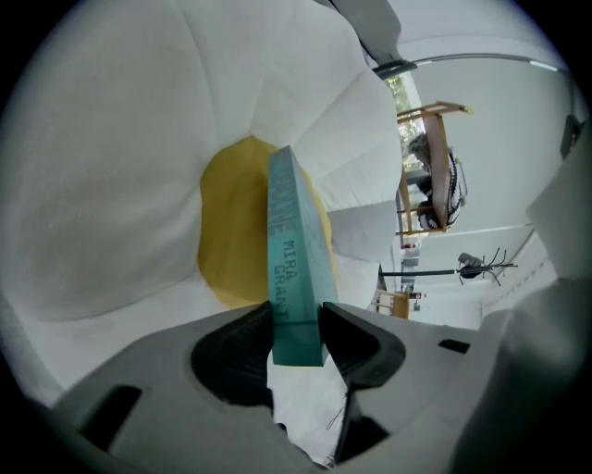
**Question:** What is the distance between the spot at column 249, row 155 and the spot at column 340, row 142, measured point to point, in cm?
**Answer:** 27.9

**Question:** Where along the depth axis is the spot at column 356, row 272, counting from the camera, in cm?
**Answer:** 45.2

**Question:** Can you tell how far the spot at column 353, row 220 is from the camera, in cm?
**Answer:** 46.7

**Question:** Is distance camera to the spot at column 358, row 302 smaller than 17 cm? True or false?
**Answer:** False.

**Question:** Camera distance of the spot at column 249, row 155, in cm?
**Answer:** 18.7

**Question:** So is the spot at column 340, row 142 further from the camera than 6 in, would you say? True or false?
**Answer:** True.

